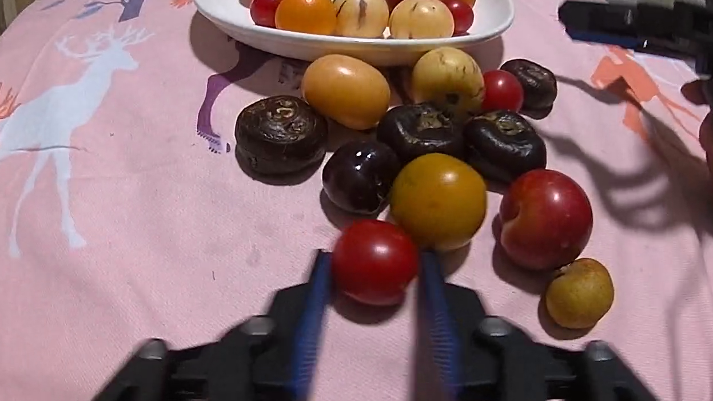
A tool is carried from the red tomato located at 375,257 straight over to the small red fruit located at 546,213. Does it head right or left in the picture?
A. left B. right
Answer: B. right
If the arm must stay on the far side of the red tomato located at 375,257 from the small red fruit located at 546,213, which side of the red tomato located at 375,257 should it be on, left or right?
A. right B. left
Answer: B. left
